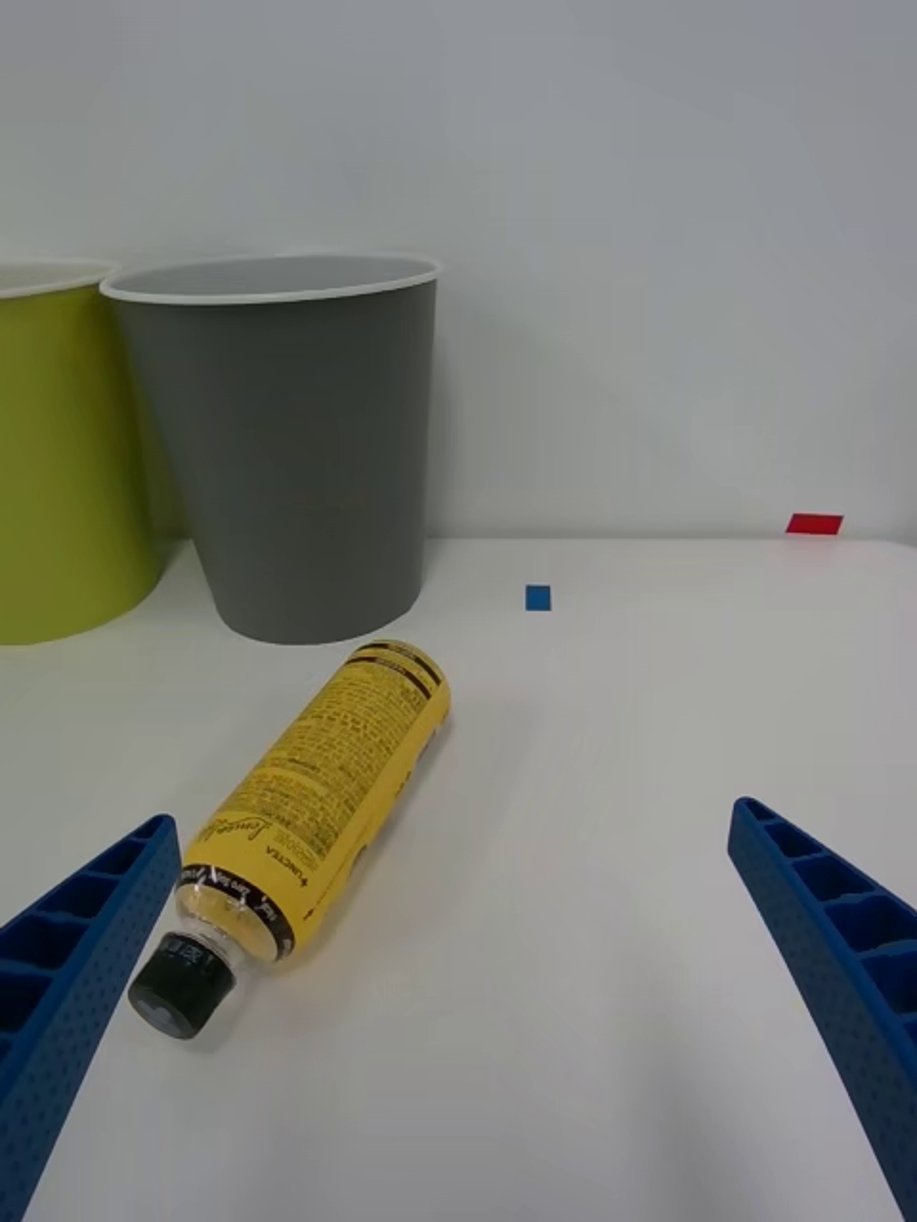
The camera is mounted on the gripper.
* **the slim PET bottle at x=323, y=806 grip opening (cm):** 6.2
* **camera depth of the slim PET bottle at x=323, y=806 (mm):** 313
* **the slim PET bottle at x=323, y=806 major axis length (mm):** 206
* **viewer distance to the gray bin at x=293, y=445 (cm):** 43.4
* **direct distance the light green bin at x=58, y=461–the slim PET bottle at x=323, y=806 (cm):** 30.9
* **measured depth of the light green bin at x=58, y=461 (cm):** 47.3
